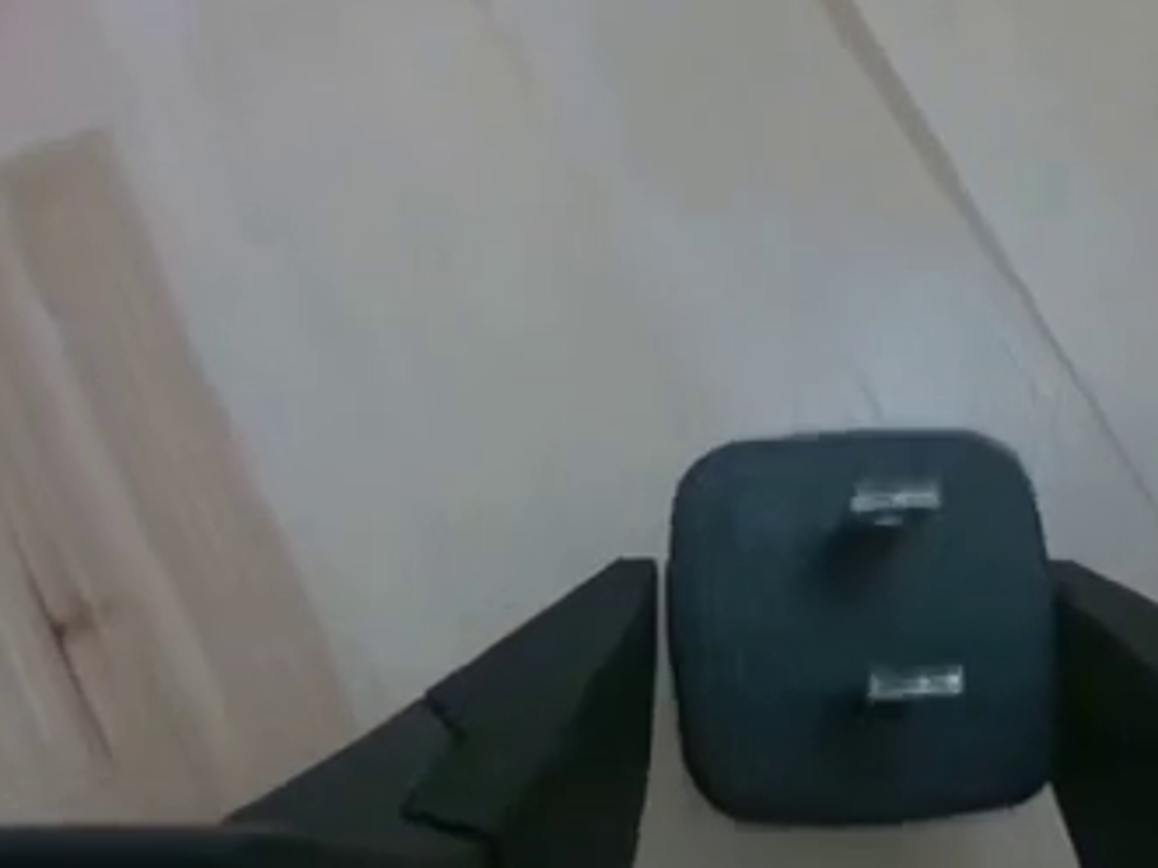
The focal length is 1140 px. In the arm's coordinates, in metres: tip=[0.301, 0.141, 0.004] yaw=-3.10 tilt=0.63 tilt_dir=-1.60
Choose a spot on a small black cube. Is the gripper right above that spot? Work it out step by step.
Small black cube: pixel (862, 628)
Where the gripper would land: (846, 599)
Error right in the picture ≈ -0.001 m
Error up in the picture ≈ -0.004 m
Picture right, in the arm's axes = (cos(yaw), sin(yaw)) = (cos(-3.10), sin(-3.10)) = (-0.999, -0.042)
Picture up, in the arm's axes = (-sin(yaw), cos(yaw)) = (0.042, -0.999)
Move = error right × picture right + error up × picture up = -0.001 × (-0.999, -0.042) + (-0.004) × (0.042, -0.999) = (0.001, 0.004) m
Goal = tip + move = (0.301, 0.141) + (0.001, 0.004) = (0.302, 0.145) m
Distance to move = √(0.001² + 0.004²) = 0.004 m
Lined up (within 0.02 m)? 0.004 < 0.02, so yes
